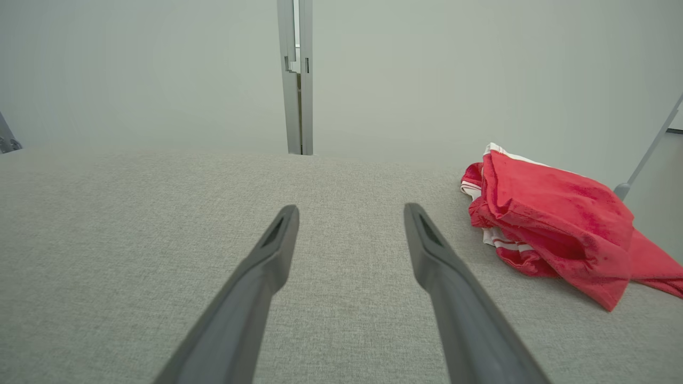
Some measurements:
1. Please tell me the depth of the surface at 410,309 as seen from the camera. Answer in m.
The camera is 0.22m from the surface at 410,309.
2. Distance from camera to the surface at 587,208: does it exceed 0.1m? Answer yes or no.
yes
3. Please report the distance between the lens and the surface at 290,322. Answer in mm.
The camera is 200mm from the surface at 290,322.
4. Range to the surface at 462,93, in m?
I'd estimate 0.67m.
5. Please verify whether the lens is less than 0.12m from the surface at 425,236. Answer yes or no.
yes
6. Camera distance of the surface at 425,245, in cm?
Roughly 8cm from the viewpoint.
